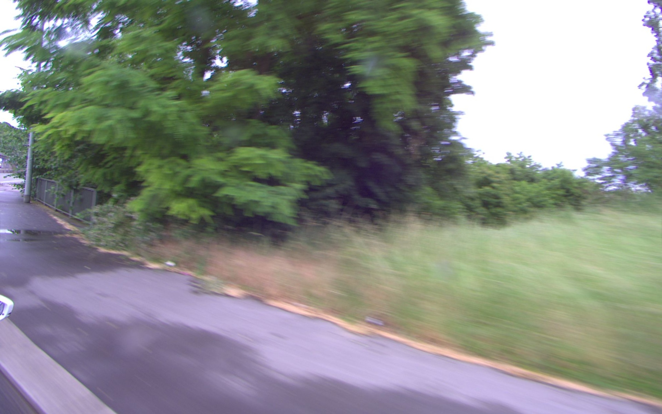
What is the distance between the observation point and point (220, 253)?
6.15 m

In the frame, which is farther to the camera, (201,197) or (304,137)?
(304,137)

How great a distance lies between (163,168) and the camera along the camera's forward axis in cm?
568

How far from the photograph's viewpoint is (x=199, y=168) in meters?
5.41

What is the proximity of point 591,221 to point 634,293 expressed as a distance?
212 inches

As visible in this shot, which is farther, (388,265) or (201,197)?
(201,197)

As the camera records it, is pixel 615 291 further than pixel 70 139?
No

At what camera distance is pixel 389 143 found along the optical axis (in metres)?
8.38

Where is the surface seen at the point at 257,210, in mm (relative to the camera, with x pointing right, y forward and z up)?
(-1320, 6004, 96)

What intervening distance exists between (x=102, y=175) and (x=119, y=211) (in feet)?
5.68

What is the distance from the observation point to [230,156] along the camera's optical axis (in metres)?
6.56

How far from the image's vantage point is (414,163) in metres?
8.93

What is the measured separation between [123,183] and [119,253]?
7.35 feet

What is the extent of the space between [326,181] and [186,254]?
3102mm

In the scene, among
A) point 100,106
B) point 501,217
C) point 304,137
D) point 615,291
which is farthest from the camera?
point 501,217

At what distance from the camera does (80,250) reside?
6689mm

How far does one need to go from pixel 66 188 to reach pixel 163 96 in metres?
6.95

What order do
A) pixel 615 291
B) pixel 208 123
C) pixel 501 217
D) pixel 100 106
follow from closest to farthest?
pixel 615 291 < pixel 100 106 < pixel 208 123 < pixel 501 217

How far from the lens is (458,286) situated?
480 cm

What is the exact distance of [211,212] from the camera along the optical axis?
21.1ft

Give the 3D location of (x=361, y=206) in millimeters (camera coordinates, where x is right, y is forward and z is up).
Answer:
(755, 8836, 234)

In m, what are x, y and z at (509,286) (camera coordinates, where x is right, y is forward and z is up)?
(2.30, 4.41, -0.88)

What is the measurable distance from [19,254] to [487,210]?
14.2 meters
